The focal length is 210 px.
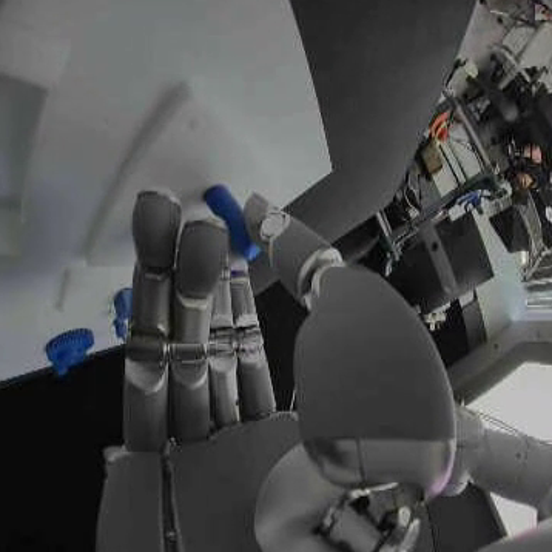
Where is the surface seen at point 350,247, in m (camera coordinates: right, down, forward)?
(0.474, -0.149, 1.276)

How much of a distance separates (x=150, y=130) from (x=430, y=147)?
4.487 feet

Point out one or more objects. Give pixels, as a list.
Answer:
- task board (96, 130)

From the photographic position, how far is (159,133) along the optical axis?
7.8cm

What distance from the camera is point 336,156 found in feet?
0.625

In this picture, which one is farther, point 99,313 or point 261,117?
point 99,313

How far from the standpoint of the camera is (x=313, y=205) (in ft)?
0.904

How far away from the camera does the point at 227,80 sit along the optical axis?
0.077 m

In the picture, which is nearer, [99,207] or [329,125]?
[99,207]

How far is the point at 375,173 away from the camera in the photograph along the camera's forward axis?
0.903 ft

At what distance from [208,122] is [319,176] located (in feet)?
0.452

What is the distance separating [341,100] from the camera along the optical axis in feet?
0.413

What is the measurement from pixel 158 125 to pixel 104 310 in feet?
0.585

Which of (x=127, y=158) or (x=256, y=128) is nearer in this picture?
(x=127, y=158)

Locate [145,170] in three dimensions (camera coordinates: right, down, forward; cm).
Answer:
(-6.3, -4.3, 8.6)

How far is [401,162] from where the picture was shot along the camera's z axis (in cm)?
28.5

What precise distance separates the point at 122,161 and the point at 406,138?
0.289 metres

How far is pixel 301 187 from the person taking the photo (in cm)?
20.4
